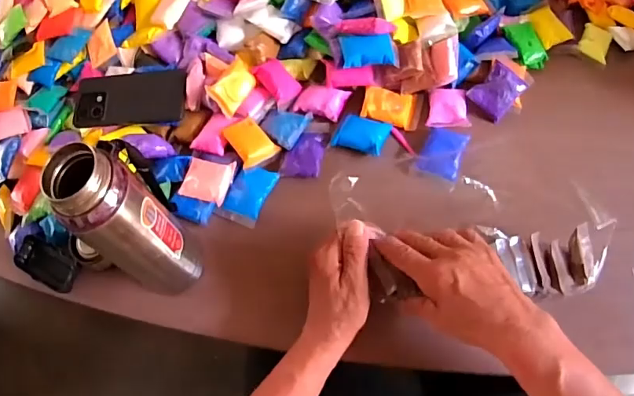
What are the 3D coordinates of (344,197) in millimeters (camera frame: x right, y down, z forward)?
(24, -1, 435)

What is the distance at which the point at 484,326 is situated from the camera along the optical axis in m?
0.370

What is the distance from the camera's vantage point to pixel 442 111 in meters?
0.570

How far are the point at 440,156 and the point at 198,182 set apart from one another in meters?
0.281

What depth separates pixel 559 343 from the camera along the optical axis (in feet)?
1.140

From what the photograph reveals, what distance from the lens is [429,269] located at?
0.399 metres

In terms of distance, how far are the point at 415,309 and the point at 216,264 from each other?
0.228 meters

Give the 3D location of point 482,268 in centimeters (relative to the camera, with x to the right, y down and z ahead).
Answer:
(13.9, 6.1, 38.9)

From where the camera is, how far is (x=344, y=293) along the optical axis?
0.429 m

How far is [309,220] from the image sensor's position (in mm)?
542

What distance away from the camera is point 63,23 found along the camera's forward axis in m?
0.610

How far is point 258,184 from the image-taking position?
564 mm

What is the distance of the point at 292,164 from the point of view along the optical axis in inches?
22.49

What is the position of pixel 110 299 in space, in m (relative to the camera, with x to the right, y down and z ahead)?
(-0.241, 0.124, 0.525)
